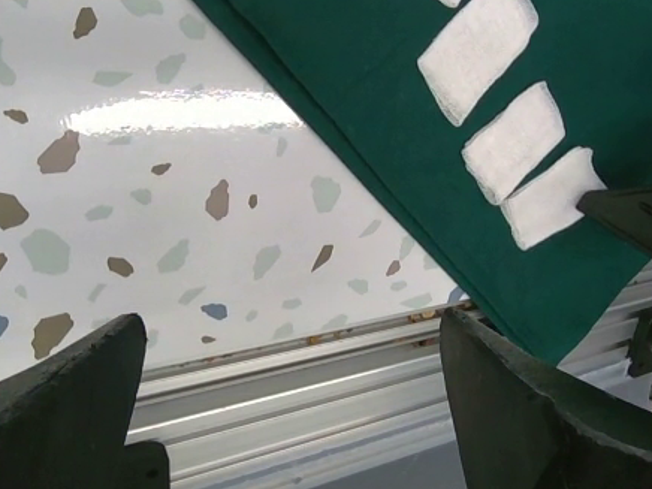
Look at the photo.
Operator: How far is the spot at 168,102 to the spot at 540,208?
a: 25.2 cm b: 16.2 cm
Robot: a: 25.2 cm
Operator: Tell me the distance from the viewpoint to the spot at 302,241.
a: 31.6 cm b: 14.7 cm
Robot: a: 31.6 cm
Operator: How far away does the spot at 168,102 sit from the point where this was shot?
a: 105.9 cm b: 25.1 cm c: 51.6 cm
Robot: b: 25.1 cm
